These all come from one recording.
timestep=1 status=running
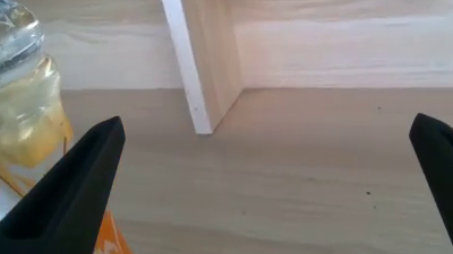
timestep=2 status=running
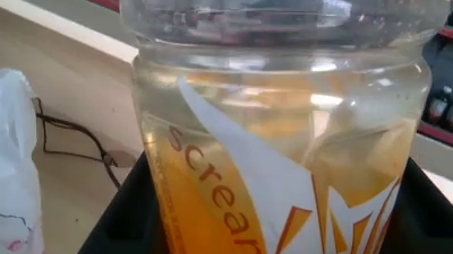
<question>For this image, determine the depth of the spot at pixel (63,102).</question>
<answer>51.7 cm</answer>
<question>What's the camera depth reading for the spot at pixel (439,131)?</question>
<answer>153.4 cm</answer>
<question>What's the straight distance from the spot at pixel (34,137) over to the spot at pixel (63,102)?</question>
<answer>16.1 cm</answer>
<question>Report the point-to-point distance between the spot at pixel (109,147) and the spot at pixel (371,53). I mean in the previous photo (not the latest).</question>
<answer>32.8 cm</answer>
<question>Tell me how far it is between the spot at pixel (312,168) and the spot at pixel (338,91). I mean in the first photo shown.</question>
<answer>13.7 cm</answer>
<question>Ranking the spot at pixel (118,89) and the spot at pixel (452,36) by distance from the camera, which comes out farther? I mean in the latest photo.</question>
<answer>The spot at pixel (452,36)</answer>
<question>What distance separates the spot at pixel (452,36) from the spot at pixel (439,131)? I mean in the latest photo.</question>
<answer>39.2 cm</answer>
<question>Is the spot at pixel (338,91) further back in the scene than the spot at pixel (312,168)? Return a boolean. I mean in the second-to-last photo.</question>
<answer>True</answer>
